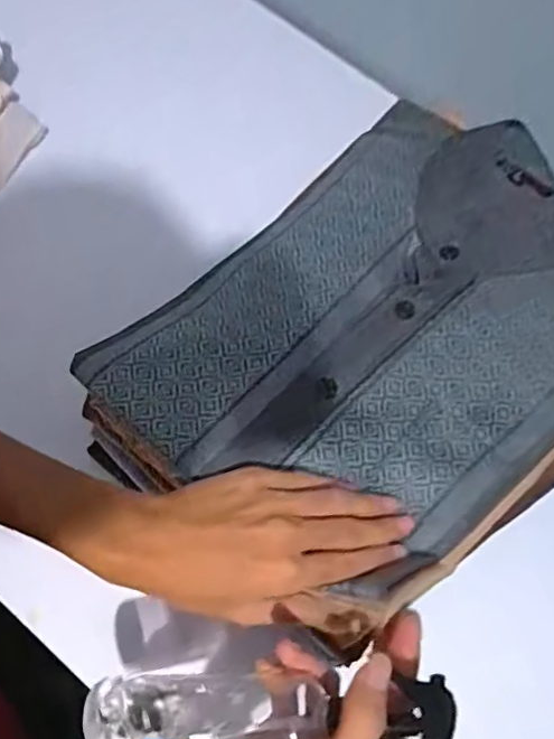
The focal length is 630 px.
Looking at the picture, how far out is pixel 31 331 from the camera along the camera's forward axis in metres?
0.59

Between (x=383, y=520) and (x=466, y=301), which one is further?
(x=466, y=301)

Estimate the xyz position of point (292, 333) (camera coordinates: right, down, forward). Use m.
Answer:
(0.005, -0.015, 0.426)

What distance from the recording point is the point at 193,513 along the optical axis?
0.34 m

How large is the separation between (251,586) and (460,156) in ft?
1.15

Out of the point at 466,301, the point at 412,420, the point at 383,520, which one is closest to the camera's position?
the point at 383,520

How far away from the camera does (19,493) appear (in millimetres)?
317

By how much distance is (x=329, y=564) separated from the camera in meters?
0.34

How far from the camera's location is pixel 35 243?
603 millimetres

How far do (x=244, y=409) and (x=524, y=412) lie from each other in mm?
174

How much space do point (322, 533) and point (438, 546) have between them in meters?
0.09

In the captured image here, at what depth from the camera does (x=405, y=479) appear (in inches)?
15.84

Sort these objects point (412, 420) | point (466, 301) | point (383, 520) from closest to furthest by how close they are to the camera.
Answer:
point (383, 520), point (412, 420), point (466, 301)

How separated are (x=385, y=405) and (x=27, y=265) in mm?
363

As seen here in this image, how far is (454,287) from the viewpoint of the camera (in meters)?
0.46

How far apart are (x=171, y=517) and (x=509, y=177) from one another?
1.127 feet

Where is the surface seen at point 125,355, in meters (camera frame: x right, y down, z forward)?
(-0.099, -0.006, 0.417)

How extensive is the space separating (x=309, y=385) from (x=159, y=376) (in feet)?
0.30

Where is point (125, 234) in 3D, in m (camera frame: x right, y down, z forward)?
(-0.141, -0.111, 0.611)

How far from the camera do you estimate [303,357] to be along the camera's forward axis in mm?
414

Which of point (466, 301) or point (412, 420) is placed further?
point (466, 301)

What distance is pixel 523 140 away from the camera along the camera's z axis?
567 millimetres
